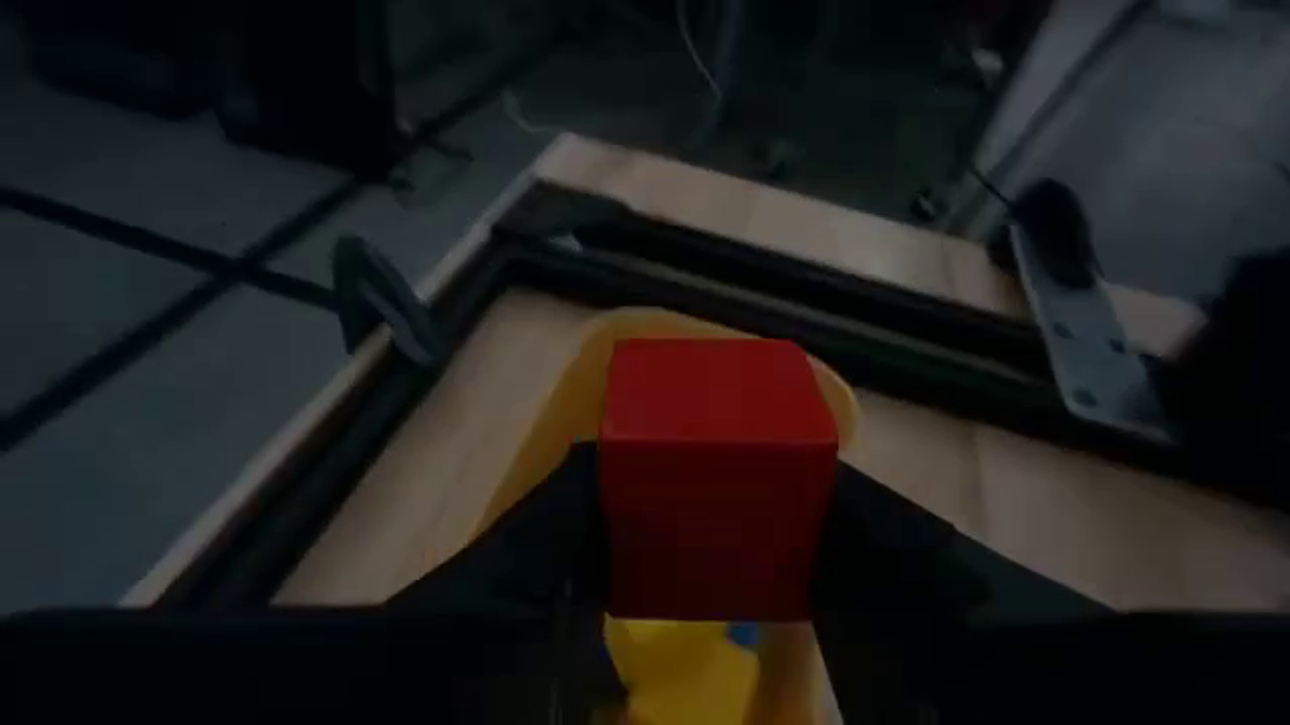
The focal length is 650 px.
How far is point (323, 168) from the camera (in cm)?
201.1
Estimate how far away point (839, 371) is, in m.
0.33
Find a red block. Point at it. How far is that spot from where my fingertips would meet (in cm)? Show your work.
Where the fingertips would meet: at (710, 482), depth ≈ 11.0 cm
Red block: at (718, 433), depth ≈ 8.2 cm
Forward = object depth - fingertip depth = 8.2 - 11.0 = -2.8 cm
Right of the fingertips ≈ -0.1 cm
Down from the fingertips ≈ -1.1 cm
Straight-line distance = √(forward² + right² + down²) = √((-2.8)² + (-0.1)² + (-1.1)²) = 3.0 cm
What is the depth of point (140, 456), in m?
1.19
